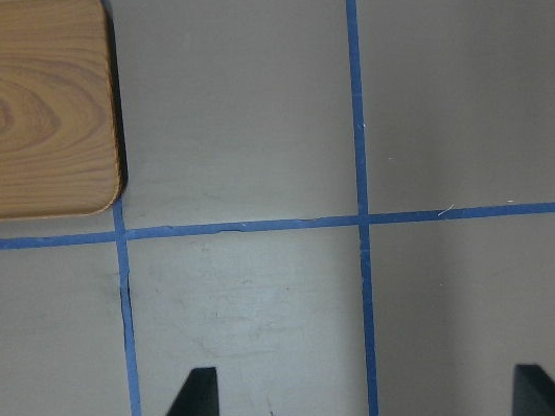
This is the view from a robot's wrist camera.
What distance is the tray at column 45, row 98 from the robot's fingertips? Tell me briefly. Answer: Something like 44.6 centimetres.
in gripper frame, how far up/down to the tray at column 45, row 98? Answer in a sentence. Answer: Shift 12.6 centimetres up.
